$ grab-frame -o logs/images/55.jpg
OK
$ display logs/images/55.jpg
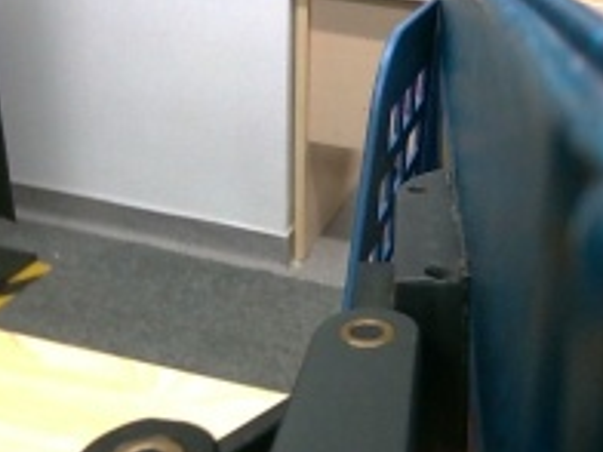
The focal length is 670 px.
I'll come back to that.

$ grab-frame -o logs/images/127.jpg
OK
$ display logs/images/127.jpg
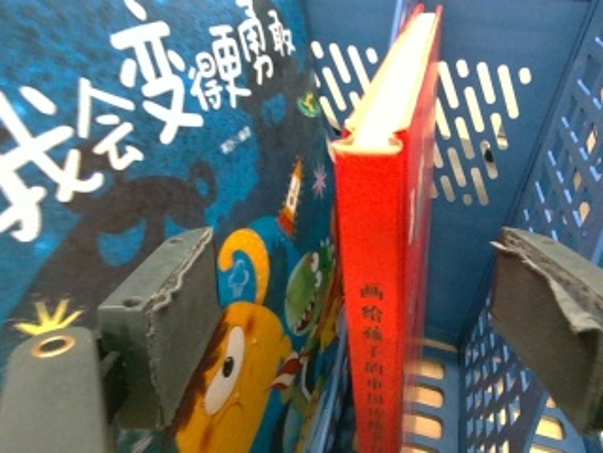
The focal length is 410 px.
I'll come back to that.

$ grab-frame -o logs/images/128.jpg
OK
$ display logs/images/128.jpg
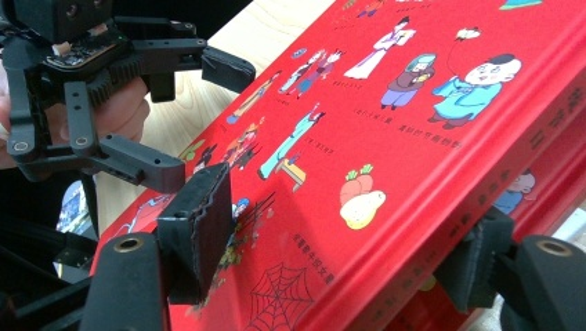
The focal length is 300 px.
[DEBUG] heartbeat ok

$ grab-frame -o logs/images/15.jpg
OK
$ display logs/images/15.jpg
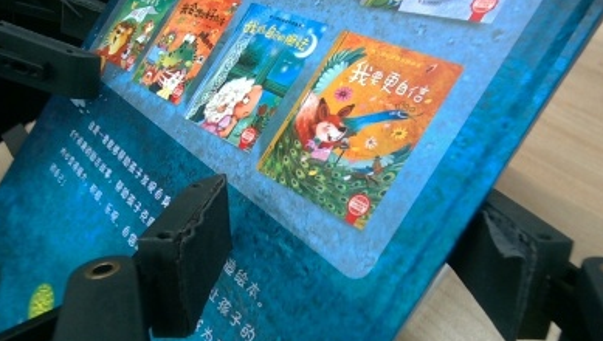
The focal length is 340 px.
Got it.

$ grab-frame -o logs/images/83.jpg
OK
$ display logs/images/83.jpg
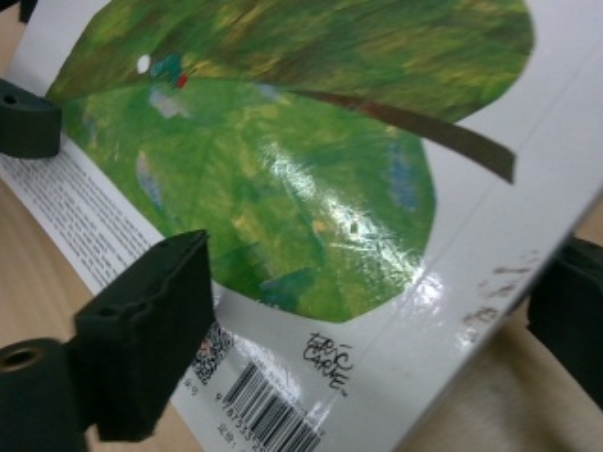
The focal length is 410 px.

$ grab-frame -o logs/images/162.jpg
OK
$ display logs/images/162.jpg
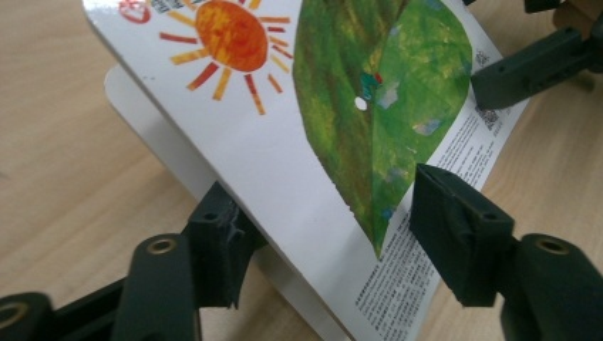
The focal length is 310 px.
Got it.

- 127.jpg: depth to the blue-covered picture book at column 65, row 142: 0.10 m
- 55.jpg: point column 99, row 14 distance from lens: 1.54 m
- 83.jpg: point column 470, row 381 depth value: 0.10 m
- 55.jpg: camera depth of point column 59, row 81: 1.67 m
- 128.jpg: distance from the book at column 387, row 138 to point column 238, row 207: 0.05 m
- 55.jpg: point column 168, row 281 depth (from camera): 1.61 m
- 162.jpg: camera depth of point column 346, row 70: 0.12 m
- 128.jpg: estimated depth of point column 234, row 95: 0.27 m
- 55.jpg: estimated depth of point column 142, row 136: 1.66 m
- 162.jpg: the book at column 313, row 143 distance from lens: 0.09 m
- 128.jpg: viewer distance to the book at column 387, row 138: 0.08 m
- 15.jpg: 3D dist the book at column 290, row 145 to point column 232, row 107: 0.03 m
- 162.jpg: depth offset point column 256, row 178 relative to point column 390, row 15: -0.06 m
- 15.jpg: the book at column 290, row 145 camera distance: 0.10 m
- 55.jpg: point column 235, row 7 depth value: 1.41 m
